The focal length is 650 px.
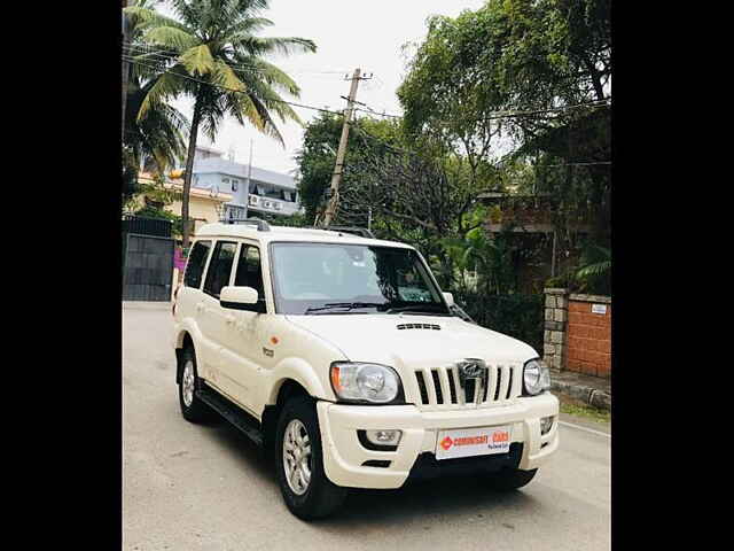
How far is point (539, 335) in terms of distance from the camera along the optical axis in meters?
11.3

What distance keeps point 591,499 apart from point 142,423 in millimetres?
4142

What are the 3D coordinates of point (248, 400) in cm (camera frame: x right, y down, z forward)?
(-90, 94, 491)

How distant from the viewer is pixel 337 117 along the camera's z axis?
34.3 m

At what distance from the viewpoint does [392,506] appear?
4.39 metres

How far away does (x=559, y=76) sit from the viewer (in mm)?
10336

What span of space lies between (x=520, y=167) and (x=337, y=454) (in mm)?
10229

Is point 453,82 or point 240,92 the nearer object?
point 453,82

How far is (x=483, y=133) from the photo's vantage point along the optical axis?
12258 mm

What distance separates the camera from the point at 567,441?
6.72 meters

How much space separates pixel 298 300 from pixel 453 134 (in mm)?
8782

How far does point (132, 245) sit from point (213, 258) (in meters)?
17.7

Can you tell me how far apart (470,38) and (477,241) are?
3.82 meters

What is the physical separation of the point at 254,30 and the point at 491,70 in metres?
14.5

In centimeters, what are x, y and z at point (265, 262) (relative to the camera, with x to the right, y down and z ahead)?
(-80, -10, 511)

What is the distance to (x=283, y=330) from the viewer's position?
451 centimetres

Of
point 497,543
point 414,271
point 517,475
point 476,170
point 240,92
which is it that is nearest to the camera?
point 497,543

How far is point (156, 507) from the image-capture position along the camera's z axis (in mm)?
4238

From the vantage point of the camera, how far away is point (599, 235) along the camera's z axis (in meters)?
10.9

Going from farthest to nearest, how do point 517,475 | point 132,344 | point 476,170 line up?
point 476,170 > point 132,344 > point 517,475

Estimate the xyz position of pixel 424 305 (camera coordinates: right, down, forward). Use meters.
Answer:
(0.47, 0.25, 5.31)

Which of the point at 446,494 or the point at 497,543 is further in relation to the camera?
the point at 446,494

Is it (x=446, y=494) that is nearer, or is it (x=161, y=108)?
(x=446, y=494)
